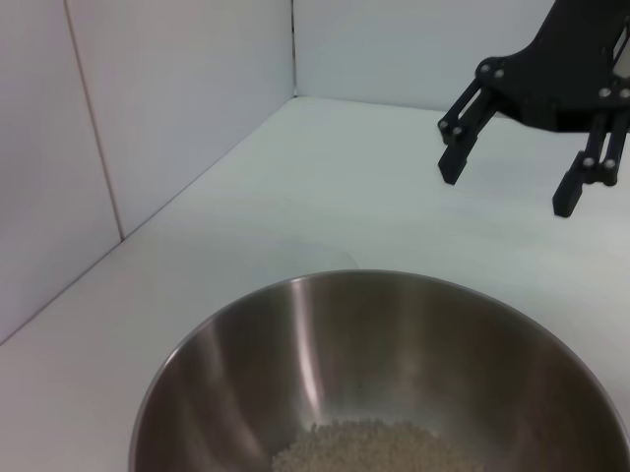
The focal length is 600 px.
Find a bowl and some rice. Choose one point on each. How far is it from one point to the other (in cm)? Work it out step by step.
Bowl: pixel (326, 334), depth ≈ 37.5 cm
Rice: pixel (363, 447), depth ≈ 36.1 cm
Gap in the image plane ≈ 6.9 cm
Depth gap = 37.5 - 36.1 = 1.4 cm
Total distance = √(gap in the image plane² + depth gap²) = √(6.9² + 1.4²) = 7.0 cm
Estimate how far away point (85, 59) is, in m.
0.469
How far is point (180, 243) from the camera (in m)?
0.556
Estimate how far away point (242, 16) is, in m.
0.673
